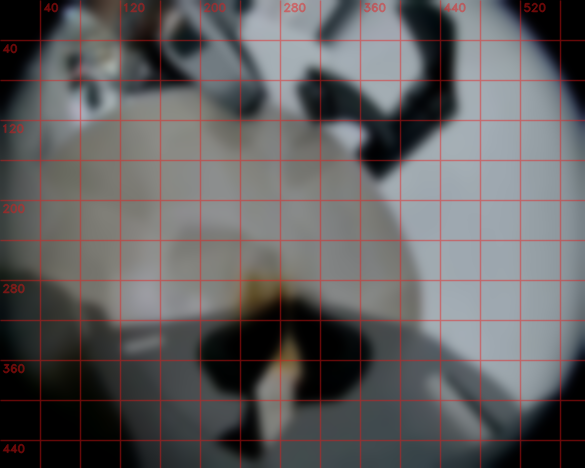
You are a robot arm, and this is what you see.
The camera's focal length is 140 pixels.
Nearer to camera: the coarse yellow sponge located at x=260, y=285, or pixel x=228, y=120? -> pixel x=228, y=120
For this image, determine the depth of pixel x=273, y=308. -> 0.091 m
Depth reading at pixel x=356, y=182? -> 0.091 m
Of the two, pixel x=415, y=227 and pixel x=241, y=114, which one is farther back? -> pixel x=415, y=227
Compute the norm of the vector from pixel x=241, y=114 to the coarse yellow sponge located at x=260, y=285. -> 0.139 m
